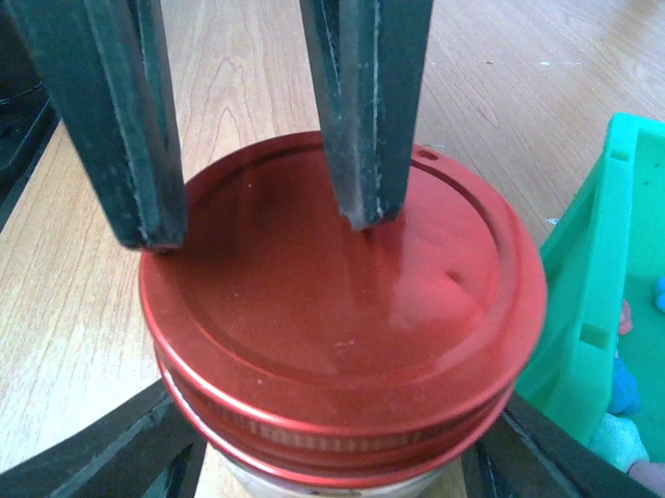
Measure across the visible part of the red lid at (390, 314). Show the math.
Physical span ≈ 5.4 cm
Endpoints: (143, 314), (544, 314)
Span in pixels = 544 - 143 = 401 px
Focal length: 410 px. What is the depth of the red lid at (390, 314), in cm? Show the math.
Distance from the camera = focal length * physical span / span in pixels = 410 * 5.4 / 401 = 5.5 cm
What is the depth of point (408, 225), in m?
0.067
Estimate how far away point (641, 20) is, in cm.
46.3
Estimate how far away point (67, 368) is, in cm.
17.6
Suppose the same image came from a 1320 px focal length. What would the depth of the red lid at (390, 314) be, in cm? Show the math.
Distance from the camera = focal length * physical span / span in pixels = 1320 * 5.4 / 401 = 17.8 cm
